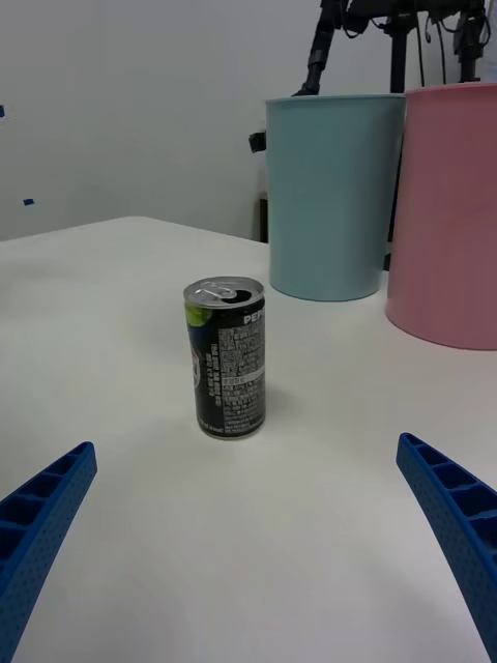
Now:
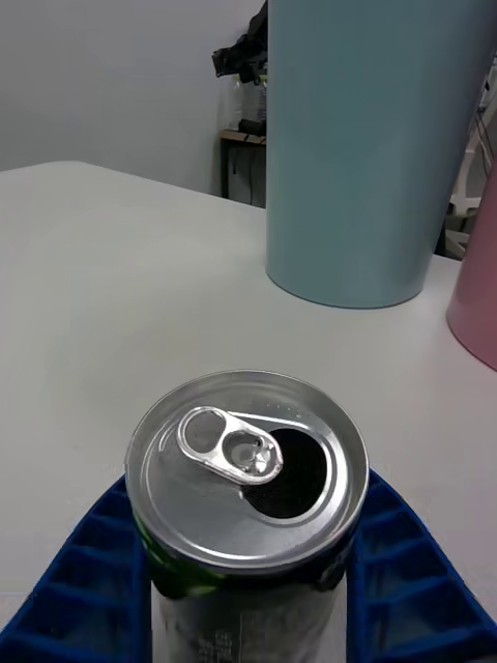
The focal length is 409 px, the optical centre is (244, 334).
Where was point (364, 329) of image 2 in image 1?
[327, 312]
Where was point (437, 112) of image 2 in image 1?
[360, 179]
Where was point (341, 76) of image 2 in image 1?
[303, 160]
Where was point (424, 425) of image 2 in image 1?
[346, 354]
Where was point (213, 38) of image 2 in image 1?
[255, 120]
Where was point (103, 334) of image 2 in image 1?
[161, 311]
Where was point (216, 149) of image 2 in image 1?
[256, 207]
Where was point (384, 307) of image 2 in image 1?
[345, 301]
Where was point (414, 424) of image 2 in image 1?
[341, 353]
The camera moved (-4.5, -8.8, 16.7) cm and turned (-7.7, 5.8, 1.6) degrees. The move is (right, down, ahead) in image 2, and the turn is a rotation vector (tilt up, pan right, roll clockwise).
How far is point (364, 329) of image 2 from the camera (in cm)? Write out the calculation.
Match in image 1: (327, 312)
Lens distortion: small
Without the rotation = (327, 312) rotated by (7.7, -5.8, -1.6) degrees = (284, 255)
Parallax in x = 284 - 364 = -80 px
Pixels from centre = 284 - 244 = 40 px
Depth = (focal length · move right - pixels from centre · move ahead) / parallax = (409 · (-4.5) - 40 · 16.7) / (-80) = (-1840.5 - 668) / (-80) = -2508.5 / (-80) = 31.4 cm
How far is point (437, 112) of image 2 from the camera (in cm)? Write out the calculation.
Match in image 1: (360, 179)
Lens distortion: small
Without the rotation = (360, 179) rotated by (7.7, -5.8, -1.6) degrees = (317, 114)
Parallax in x = 317 - 437 = -120 px
Pixels from centre = 317 - 244 = 73 px
Depth = (focal length · move right - pixels from centre · move ahead) / parallax = (409 · (-4.5) - 73 · 16.7) / (-120) = (-1840.5 - 1219.1) / (-120) = -3059.6 / (-120) = 25.5 cm
